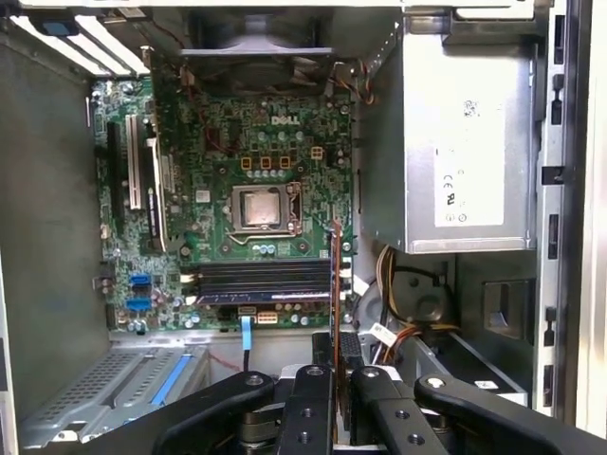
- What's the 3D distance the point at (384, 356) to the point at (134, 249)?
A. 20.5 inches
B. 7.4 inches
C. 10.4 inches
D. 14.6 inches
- C
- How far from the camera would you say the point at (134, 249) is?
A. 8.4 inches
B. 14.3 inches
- B
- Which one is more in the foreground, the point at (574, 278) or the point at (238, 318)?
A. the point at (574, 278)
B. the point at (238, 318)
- A
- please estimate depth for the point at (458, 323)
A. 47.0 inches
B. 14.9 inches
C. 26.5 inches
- B
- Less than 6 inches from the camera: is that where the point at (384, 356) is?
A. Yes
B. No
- B
